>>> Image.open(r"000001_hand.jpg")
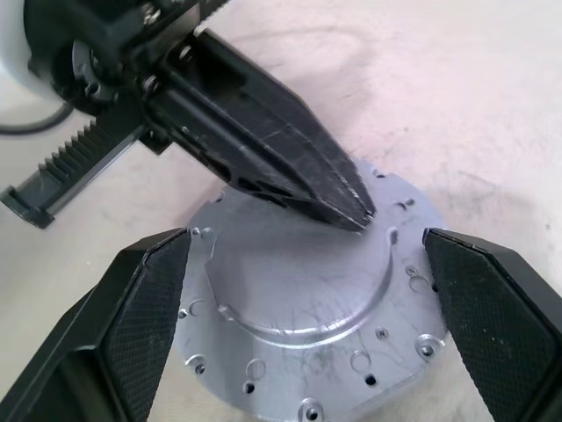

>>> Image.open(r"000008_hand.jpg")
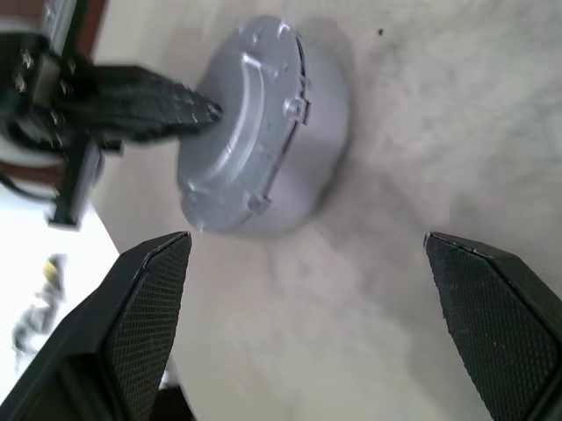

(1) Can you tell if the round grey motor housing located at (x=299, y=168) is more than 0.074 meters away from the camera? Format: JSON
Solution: {"value": true}
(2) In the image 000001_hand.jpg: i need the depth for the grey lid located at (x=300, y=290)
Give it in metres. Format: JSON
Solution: {"value_m": 0.099}
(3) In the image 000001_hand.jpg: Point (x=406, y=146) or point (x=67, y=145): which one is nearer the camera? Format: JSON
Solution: {"value": "point (x=67, y=145)"}
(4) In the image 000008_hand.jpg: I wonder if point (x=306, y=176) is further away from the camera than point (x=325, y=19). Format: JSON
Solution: {"value": false}
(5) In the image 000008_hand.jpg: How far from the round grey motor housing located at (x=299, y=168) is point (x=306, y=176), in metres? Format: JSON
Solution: {"value_m": 0.007}
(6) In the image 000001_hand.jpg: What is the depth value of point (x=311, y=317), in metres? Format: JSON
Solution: {"value_m": 0.092}
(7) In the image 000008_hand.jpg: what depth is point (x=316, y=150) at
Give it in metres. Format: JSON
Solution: {"value_m": 0.124}
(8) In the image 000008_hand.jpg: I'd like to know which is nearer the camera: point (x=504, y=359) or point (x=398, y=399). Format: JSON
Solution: {"value": "point (x=504, y=359)"}
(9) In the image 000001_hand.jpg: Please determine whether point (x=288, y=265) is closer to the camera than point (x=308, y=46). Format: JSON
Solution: {"value": true}
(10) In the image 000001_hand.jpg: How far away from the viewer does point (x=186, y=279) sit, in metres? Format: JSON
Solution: {"value_m": 0.109}
